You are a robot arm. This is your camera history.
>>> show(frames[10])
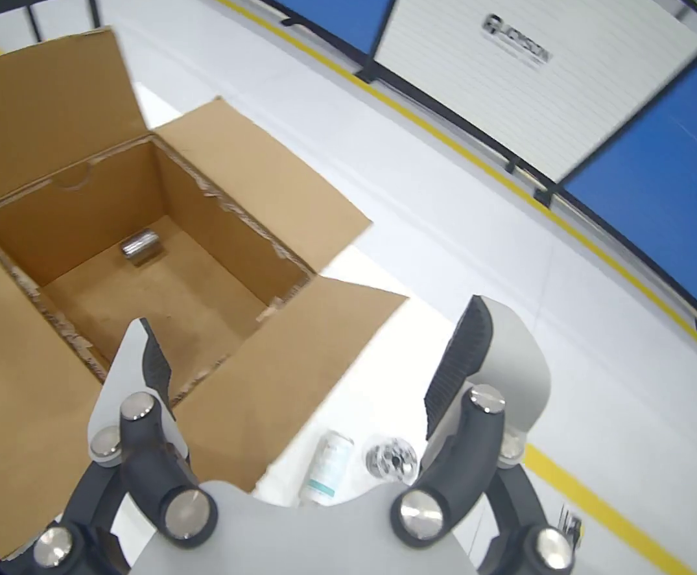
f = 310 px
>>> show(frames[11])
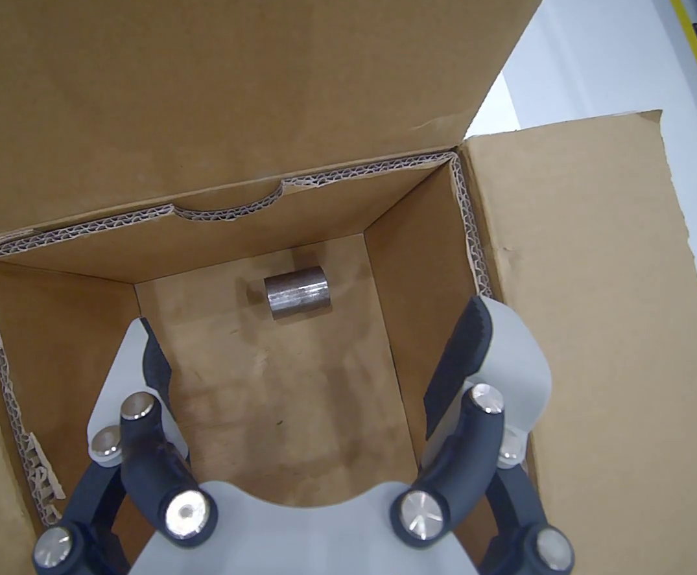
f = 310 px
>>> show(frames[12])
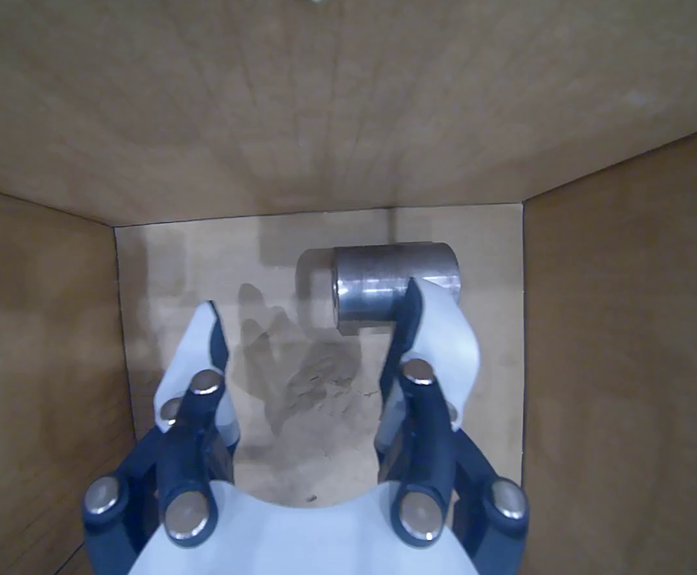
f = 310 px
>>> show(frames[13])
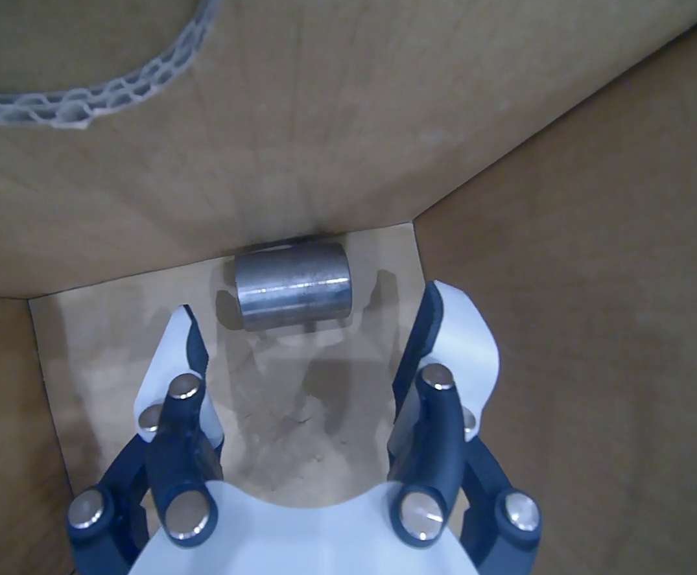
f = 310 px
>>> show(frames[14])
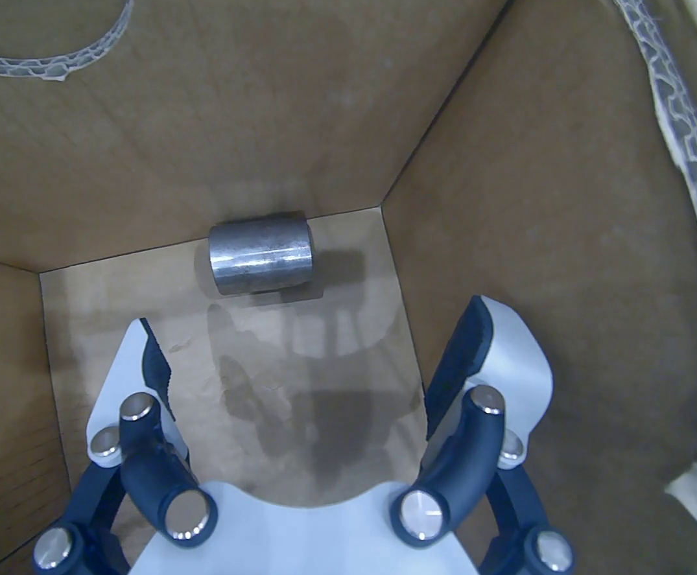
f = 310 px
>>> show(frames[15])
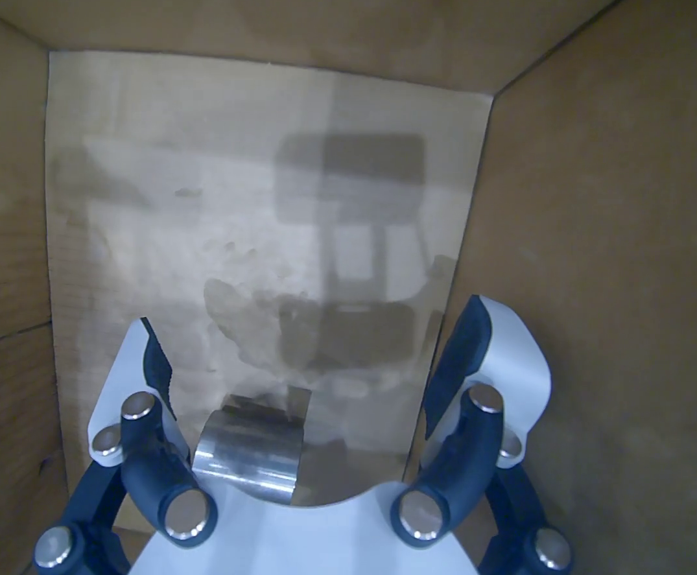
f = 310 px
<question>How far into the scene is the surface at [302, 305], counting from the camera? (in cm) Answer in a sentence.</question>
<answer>The camera sees the surface at [302, 305] at a depth of 17.0 cm.</answer>
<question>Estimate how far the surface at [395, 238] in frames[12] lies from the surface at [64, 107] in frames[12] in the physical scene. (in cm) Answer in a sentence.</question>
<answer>From the surface at [64, 107] in frames[12] to the surface at [395, 238] in frames[12] it is 13.9 cm.</answer>
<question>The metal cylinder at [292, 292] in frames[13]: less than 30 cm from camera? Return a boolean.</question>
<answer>True</answer>
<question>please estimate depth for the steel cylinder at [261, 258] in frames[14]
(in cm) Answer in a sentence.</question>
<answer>Along the camera's viewing axis, the steel cylinder at [261, 258] in frames[14] is 15.3 cm out.</answer>
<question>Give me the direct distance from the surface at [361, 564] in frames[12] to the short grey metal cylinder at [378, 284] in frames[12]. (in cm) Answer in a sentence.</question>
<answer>The surface at [361, 564] in frames[12] and the short grey metal cylinder at [378, 284] in frames[12] are 9.5 cm apart.</answer>
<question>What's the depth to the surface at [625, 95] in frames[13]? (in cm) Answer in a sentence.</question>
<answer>The surface at [625, 95] in frames[13] sits 7.2 cm from the camera.</answer>
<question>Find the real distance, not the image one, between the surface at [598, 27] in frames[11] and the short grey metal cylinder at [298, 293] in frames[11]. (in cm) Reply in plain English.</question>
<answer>Straight-line distance, the surface at [598, 27] in frames[11] to the short grey metal cylinder at [298, 293] in frames[11]: 56.8 cm.</answer>
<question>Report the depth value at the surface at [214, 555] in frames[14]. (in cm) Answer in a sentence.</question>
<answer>The distance from the camera to the surface at [214, 555] in frames[14] is 5.0 cm.</answer>
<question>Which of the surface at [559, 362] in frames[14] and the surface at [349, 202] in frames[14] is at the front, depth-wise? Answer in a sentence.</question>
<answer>Out of the surface at [559, 362] in frames[14] and the surface at [349, 202] in frames[14], closest to the camera is the surface at [559, 362] in frames[14].</answer>
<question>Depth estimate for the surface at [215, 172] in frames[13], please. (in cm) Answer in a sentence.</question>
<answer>The distance from the camera to the surface at [215, 172] in frames[13] is 7.5 cm.</answer>
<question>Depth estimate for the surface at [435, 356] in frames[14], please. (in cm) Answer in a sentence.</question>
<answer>The depth of the surface at [435, 356] in frames[14] is 16.6 cm.</answer>
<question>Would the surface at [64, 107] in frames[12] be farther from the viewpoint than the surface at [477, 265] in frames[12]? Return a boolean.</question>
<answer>False</answer>
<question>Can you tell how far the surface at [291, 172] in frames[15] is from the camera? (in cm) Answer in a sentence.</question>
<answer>The range from the camera to the surface at [291, 172] in frames[15] is 15.6 cm.</answer>
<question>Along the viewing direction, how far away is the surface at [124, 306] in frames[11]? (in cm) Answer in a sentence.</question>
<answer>Measured from the camera, the surface at [124, 306] in frames[11] is 23.5 cm away.</answer>
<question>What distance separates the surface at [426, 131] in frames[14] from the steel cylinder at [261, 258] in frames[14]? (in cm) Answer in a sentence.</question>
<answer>The Euclidean distance from the surface at [426, 131] in frames[14] to the steel cylinder at [261, 258] in frames[14] measures 9.5 cm.</answer>
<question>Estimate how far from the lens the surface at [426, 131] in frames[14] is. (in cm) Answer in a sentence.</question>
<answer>From the lens, the surface at [426, 131] in frames[14] is about 13.5 cm away.</answer>
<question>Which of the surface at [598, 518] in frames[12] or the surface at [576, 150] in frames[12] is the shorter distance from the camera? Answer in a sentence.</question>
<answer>Measured from the camera, the closer of the surface at [598, 518] in frames[12] and the surface at [576, 150] in frames[12] is the surface at [576, 150] in frames[12].</answer>
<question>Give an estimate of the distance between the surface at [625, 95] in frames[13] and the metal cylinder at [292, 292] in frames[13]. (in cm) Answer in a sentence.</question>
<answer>The vector from the surface at [625, 95] in frames[13] to the metal cylinder at [292, 292] in frames[13] has a length of 12.3 cm.</answer>
